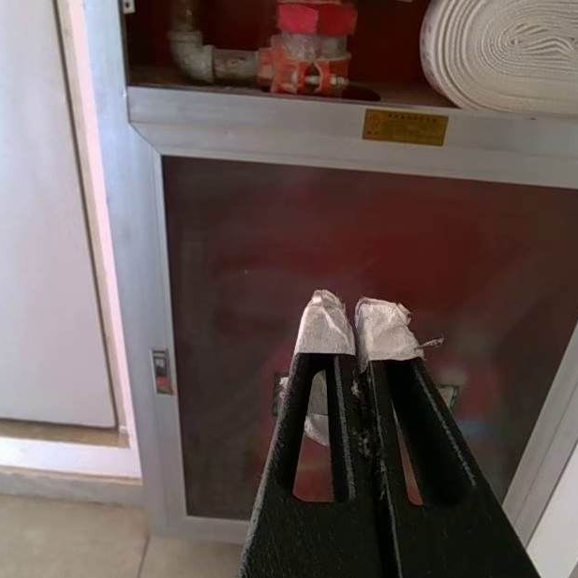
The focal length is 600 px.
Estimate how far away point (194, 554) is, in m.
1.32
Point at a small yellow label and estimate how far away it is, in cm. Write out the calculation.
Pixel: (392, 125)
Edges: (363, 123), (445, 131)
Apparent size = sqrt((445 - 363)**2 + (131 - 123)**2) = 82 px
Actual size ~ 9.2 cm
Distance from the camera = focal length * actual size / apparent size = 600 * 9.2 / 82 = 67.3 cm
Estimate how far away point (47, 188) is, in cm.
98.5
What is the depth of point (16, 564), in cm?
126.9
